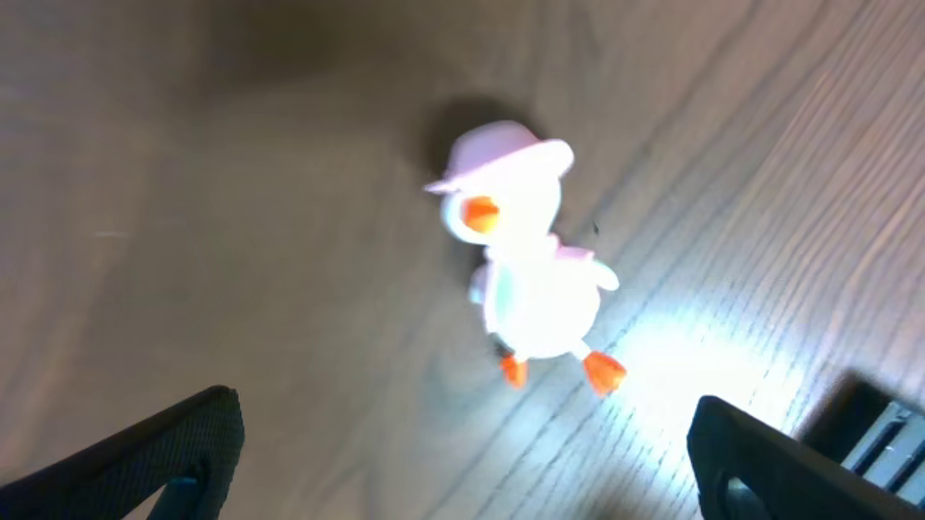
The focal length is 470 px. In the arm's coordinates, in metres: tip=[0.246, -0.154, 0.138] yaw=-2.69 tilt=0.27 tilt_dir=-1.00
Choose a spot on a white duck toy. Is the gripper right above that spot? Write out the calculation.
White duck toy: pixel (528, 275)
Going straight down, the gripper lands at: (469, 278)
Offset right in the picture ≈ 0.027 m
Offset up in the picture ≈ 0.010 m
Picture right, in the arm's axes = (cos(yaw), sin(yaw)) = (cos(-2.69), sin(-2.69)) = (-0.900, -0.436)
Picture up, in the arm's axes = (-sin(yaw), cos(yaw)) = (0.436, -0.900)
Move = offset right × picture right + offset up × picture up = 0.027 × (-0.900, -0.436) + 0.010 × (0.436, -0.900) = (-0.020, -0.021) m
Goal = tip + move = (0.246, -0.154) + (-0.020, -0.021) = (0.226, -0.175) m
Length of the move = √((-0.020)² + (-0.021)²) = 0.029 m
Lined up (within 0.02 m)? 0.029 ≥ 0.02, so no
